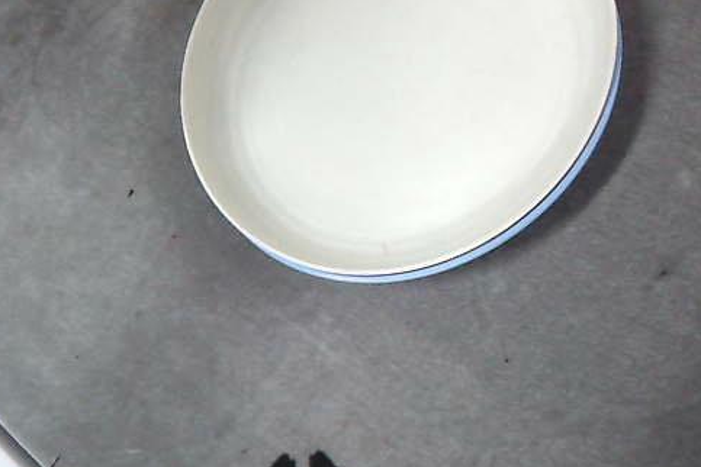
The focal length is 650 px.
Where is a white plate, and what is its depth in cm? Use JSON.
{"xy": [385, 121], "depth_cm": 32.9}
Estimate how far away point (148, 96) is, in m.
0.397
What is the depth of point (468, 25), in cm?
32.2
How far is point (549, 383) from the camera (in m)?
0.279
